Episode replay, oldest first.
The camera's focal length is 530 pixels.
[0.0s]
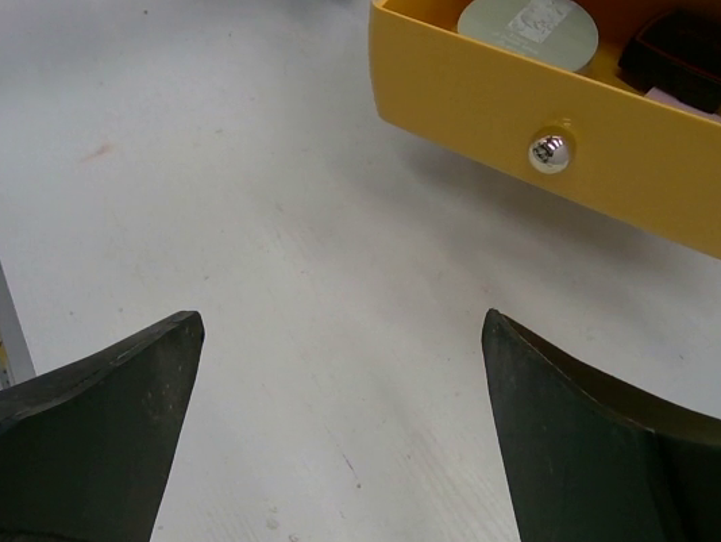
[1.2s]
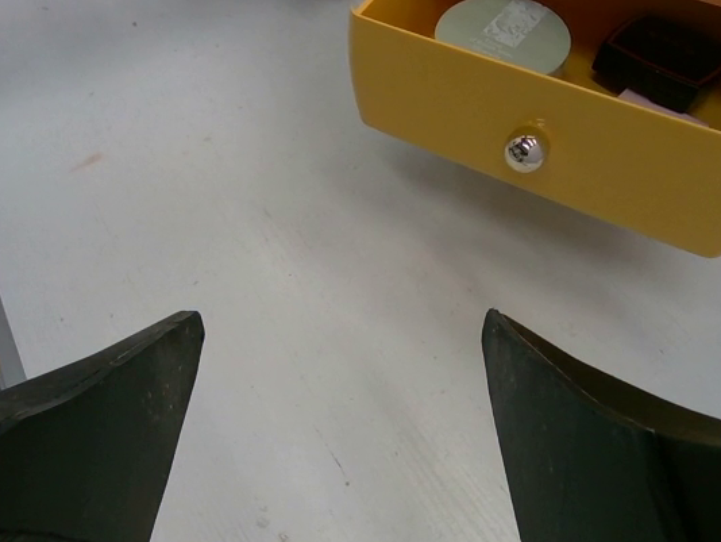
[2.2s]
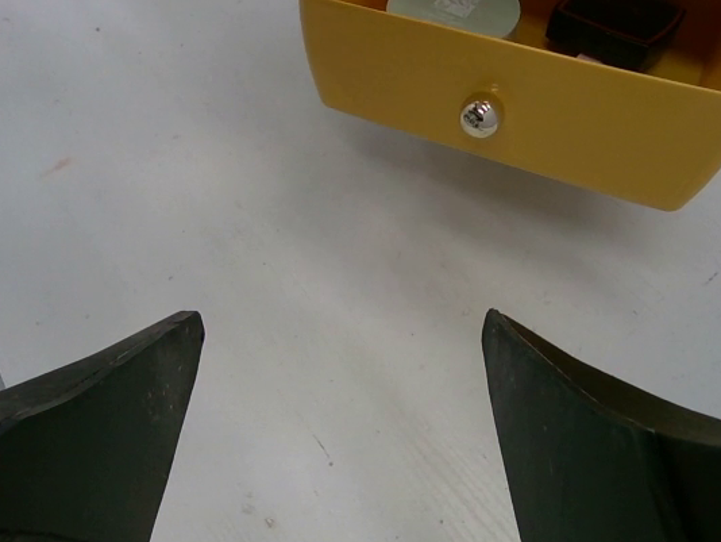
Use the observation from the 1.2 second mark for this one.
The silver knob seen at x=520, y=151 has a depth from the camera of 26 cm.
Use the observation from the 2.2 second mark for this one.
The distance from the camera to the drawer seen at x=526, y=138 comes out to 28 cm.
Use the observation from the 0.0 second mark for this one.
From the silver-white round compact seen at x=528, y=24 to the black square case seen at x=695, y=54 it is 10 cm.
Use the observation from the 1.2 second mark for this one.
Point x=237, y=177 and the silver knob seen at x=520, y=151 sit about 26 cm from each other.
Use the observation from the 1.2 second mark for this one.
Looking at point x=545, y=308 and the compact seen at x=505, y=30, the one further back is point x=545, y=308.
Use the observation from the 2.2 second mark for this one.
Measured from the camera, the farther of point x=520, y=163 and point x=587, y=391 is point x=520, y=163.
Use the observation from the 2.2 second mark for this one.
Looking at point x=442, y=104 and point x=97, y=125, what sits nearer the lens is point x=442, y=104.
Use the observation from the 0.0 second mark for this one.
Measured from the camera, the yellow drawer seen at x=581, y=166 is 26 cm away.
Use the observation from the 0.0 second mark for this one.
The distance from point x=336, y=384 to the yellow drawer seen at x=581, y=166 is 20 cm.
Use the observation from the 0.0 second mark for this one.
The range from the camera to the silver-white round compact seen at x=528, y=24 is 29 cm.
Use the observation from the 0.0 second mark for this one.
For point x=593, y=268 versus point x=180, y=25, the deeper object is point x=180, y=25.
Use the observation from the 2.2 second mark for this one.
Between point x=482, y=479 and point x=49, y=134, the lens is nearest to point x=482, y=479.
